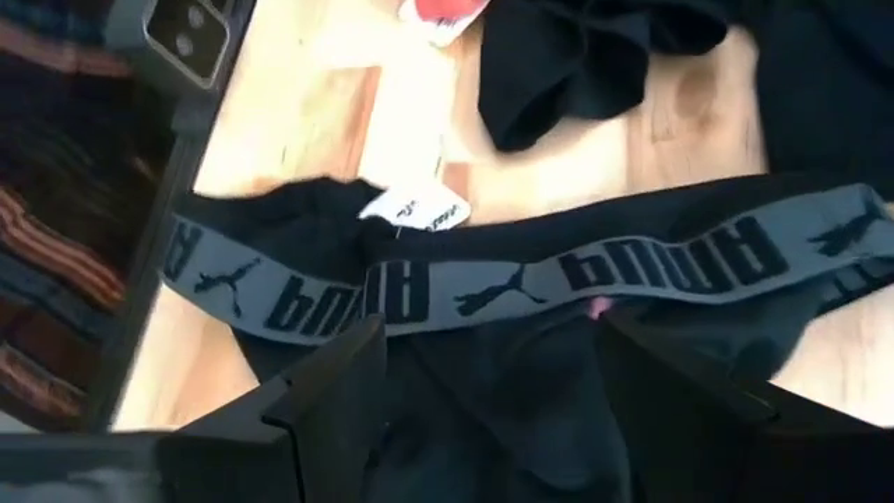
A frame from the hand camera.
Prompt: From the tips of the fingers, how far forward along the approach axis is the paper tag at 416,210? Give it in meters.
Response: Roughly 0.110 meters

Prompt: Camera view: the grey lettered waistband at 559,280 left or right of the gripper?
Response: Right

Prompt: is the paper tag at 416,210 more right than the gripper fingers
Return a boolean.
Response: False

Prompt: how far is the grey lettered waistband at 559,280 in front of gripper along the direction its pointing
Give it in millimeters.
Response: Roughly 60 millimeters

